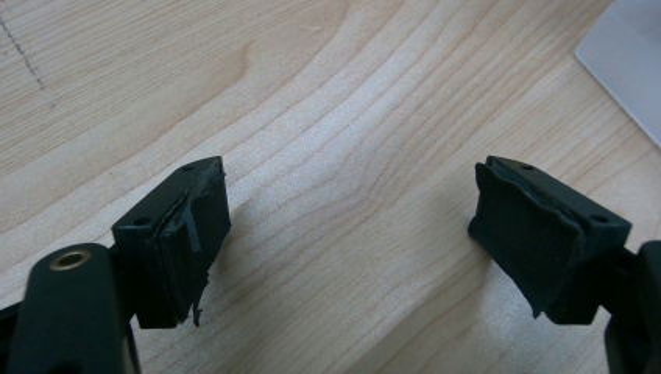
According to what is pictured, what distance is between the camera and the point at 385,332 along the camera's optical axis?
0.297ft

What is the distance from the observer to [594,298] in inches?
2.50

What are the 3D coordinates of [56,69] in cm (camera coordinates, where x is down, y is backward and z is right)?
(-4.5, -12.7, -10.4)

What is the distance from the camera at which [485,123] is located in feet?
0.390

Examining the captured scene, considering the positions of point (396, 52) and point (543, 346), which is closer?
point (543, 346)

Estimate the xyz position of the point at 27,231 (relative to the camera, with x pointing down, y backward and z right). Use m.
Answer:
(0.013, -0.101, -0.091)

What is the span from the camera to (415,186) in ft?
0.356

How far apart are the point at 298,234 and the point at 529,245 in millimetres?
60

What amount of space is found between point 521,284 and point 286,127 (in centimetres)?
8.3

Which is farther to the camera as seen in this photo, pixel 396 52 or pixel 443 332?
pixel 396 52

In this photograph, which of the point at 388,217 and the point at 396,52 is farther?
the point at 396,52

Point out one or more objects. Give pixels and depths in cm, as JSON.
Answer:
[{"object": "case", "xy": [629, 66], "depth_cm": 12.1}]

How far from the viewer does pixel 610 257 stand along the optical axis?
0.061m

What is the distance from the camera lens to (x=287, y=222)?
0.103 m

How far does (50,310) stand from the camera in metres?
0.051

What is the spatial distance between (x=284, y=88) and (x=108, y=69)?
6.8cm

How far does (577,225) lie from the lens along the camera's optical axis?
61mm

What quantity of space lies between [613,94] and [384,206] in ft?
0.325
